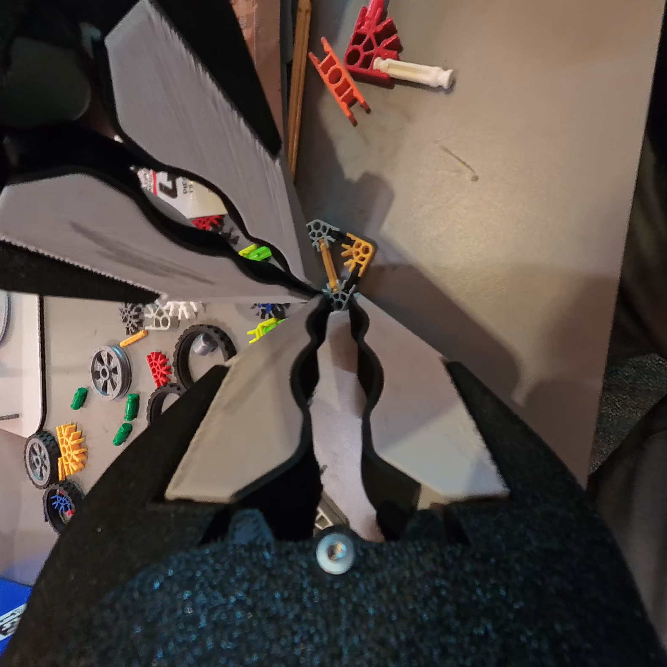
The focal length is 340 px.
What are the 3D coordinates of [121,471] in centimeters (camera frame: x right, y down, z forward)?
(-4.2, 2.7, 6.8)

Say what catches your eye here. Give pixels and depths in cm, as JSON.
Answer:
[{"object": "red connector", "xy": [370, 51], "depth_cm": 13.8}, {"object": "white rod", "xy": [414, 71], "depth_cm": 13.1}, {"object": "orange connector", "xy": [340, 81], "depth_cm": 14.5}, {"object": "long tan rod", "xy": [300, 77], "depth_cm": 15.6}, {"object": "grey table", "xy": [508, 151], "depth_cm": 12.2}]

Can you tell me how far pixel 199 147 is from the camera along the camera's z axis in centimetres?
8.9

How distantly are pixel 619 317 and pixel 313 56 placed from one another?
0.231 meters

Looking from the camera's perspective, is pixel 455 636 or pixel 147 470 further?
pixel 147 470

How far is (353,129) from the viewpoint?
0.491 ft

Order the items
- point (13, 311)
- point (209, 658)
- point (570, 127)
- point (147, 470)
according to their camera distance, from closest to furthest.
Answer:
point (209, 658) < point (147, 470) < point (570, 127) < point (13, 311)

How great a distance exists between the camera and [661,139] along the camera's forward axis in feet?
0.524

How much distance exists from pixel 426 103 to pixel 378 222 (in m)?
0.049

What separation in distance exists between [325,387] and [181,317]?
10.0 cm

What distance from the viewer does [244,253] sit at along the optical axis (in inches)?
6.92

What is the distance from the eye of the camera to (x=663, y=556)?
0.214 m

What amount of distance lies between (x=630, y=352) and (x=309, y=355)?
27.6 cm

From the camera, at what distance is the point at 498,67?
12.3 centimetres

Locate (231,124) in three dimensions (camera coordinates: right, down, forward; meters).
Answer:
(-0.026, -0.054, 0.089)

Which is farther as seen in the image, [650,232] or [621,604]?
[650,232]

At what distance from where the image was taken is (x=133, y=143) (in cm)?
8.2

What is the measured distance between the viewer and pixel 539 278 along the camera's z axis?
119 mm
